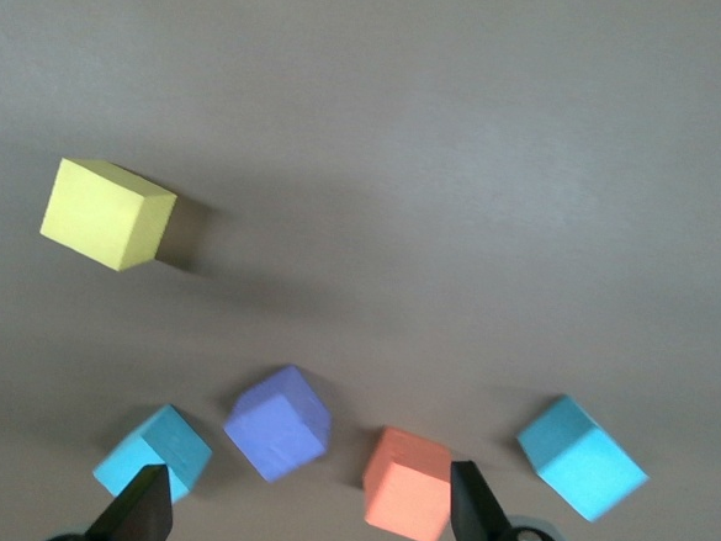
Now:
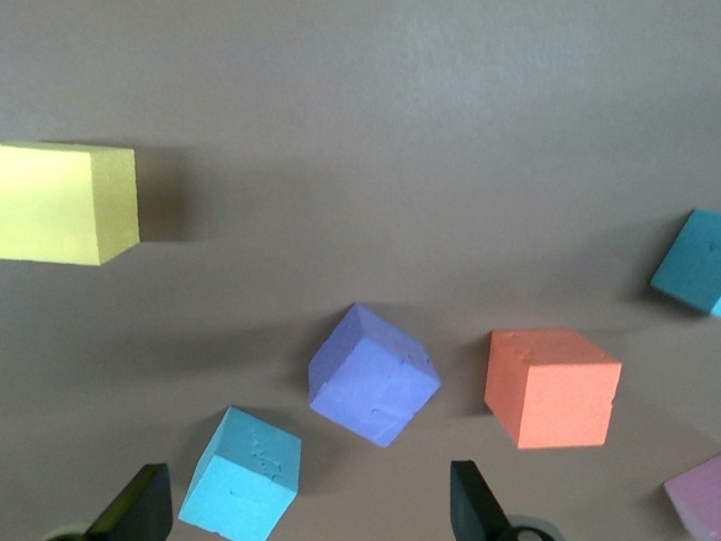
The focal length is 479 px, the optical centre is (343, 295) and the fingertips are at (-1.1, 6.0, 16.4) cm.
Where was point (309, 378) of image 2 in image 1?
[234, 407]
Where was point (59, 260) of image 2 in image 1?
[91, 256]
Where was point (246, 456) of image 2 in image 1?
[163, 447]
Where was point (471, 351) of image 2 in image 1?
[365, 436]
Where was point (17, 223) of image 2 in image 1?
[75, 222]
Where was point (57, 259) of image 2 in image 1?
[90, 255]
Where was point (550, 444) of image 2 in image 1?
[388, 528]
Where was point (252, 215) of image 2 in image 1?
[241, 271]
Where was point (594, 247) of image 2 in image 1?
[485, 394]
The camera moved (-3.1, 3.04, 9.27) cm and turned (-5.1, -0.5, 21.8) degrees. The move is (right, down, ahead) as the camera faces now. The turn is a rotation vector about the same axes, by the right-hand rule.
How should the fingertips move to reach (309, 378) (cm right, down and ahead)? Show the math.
Same point in image 1: (234, 407)
Lens distortion: small
Corrected for the turn = (234, 407) rotated by (5.1, 0.5, -21.8) degrees = (281, 394)
Parallax in x = 281 - 309 = -28 px
Pixels from centre = 281 - 343 = -62 px
Depth = (focal length * move right - pixels from centre * move ahead) / parallax = (479 * (-3.1) - (-62) * 9.27) / (-28) = (-1484.9 - (-574.74)) / (-28) = -910.16 / (-28) = 32.5 cm
Right of the camera = (x - centre x) * depth / focal length = (309 - 343) * 32.5 / 479 = -2.3 cm
Down from the camera = (y - centre y) * depth / focal length = (378 - 295) * 32.5 / 479 = 5.6 cm
Offset = (right, down, depth) - fingertips = (-2.3, 5.6, 32.5) - (-1.1, 6.0, 16.4) = (-1.2, -0.4, 16.1) cm
Would closing now pinch that exact spot? no
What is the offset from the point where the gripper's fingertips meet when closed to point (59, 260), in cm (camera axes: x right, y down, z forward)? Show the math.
Same point in image 1: (91, 256)
Lens distortion: small
Corrected for the turn = (91, 256) rotated by (5.1, 0.5, -21.8) degrees = (91, 310)
Parallax in y = 310 - 260 = 50 px
Pixels from centre = 310 - 295 = 15 px
Depth = (focal length * move down - pixels from centre * move ahead) / parallax = (479 * 3.04 - 15 * 9.27) / 50 = (1456.16 - 139.05) / 50 = 1317.11 / 50 = 26.3 cm
Right of the camera = (x - centre x) * depth / focal length = (59 - 343) * 26.3 / 479 = -15.6 cm
Down from the camera = (y - centre y) * depth / focal length = (260 - 295) * 26.3 / 479 = -1.9 cm
Offset = (right, down, depth) - fingertips = (-15.6, -1.9, 26.3) - (-1.1, 6.0, 16.4) = (-14.5, -7.9, 9.9) cm
Would closing now pinch that exact spot? no
